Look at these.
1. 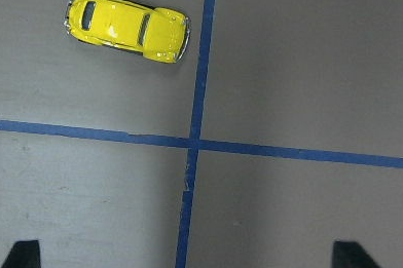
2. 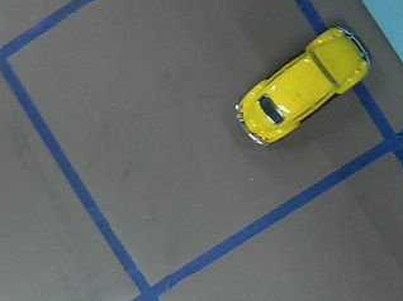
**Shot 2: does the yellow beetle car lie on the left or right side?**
Right

